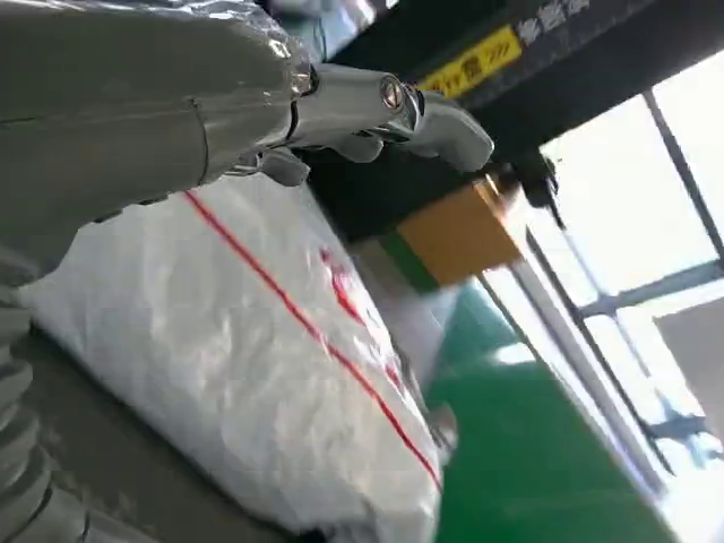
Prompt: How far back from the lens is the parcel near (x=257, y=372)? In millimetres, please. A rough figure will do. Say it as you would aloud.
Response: Two hundred forty millimetres

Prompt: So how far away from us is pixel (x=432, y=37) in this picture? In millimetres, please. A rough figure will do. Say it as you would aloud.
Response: Three hundred fifty-eight millimetres

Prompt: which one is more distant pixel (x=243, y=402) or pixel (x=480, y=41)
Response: Pixel (x=480, y=41)

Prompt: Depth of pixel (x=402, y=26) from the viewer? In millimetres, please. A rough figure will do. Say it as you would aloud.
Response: Three hundred sixty-three millimetres

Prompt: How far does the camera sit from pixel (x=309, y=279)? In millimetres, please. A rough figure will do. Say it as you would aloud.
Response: Two hundred sixty-six millimetres

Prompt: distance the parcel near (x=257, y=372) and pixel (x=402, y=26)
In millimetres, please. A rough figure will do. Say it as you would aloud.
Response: Two hundred seventy-seven millimetres

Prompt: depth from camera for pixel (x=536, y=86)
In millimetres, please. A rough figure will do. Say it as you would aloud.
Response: Three hundred forty-six millimetres

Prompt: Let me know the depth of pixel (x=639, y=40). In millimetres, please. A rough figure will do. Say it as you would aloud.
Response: Three hundred ten millimetres

